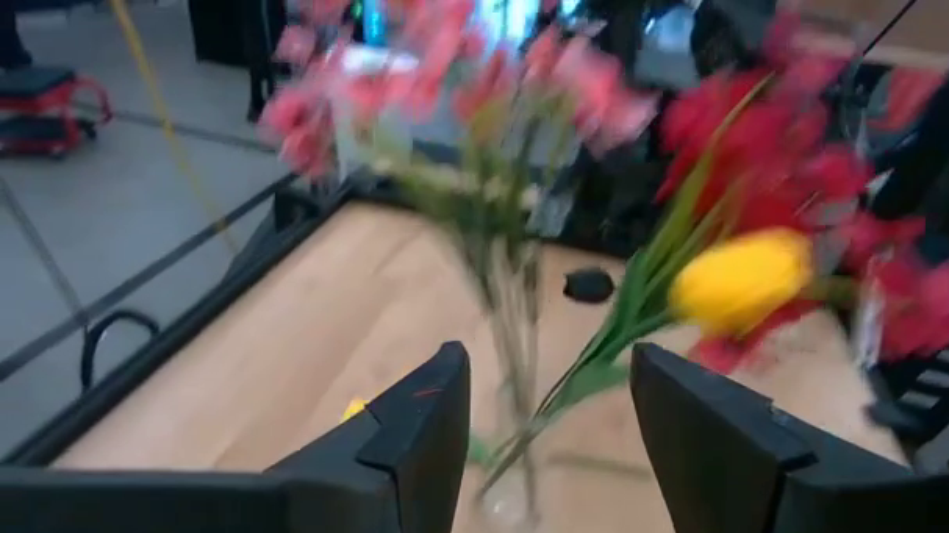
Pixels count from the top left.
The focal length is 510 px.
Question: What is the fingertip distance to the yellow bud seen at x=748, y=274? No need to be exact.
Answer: 11 centimeters

